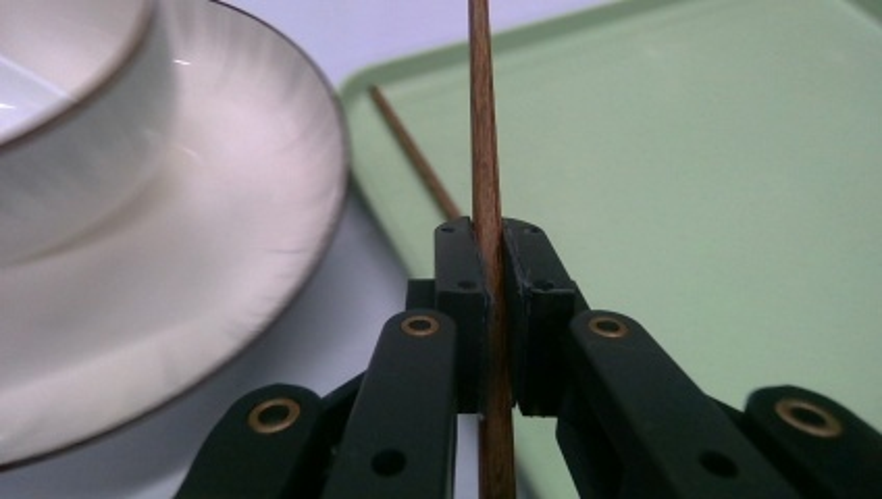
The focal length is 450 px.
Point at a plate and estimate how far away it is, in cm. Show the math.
Position in the image: (134, 308)
Edges: (47, 450), (292, 44)
Size in pixels = sqrt((292 - 47)^2 + (450 - 44)^2) = 474 px
Physical size: about 15.0 cm
Depth = focal length * physical size / size in pixels = 450 * 15.0 / 474 = 14.2 cm
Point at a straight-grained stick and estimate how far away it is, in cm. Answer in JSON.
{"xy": [494, 425], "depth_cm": 8.4}
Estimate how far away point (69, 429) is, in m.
0.11
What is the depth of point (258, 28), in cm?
18.0
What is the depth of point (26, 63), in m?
0.14
